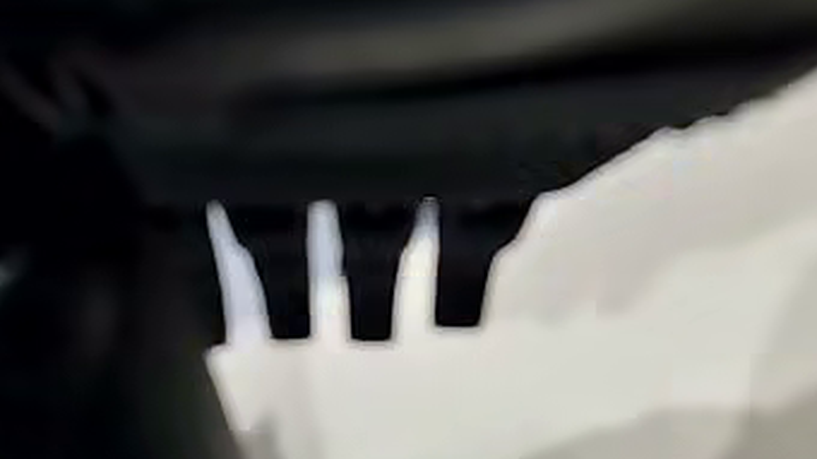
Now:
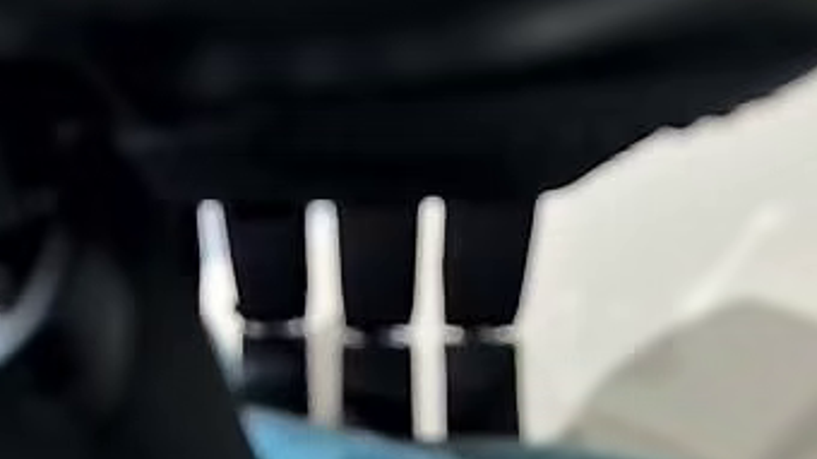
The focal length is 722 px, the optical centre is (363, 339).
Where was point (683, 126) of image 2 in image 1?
on the gripper
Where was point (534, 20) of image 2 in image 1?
on the gripper
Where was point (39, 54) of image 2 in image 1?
on the gripper
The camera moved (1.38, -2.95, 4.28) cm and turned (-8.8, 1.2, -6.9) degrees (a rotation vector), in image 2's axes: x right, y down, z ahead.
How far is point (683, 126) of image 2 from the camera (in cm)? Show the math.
In image 1: it moves with the camera, so can't triangulate
Estimated depth: about 6.4 cm
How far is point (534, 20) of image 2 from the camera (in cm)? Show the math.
In image 1: it moves with the camera, so can't triangulate
Estimated depth: about 5.3 cm
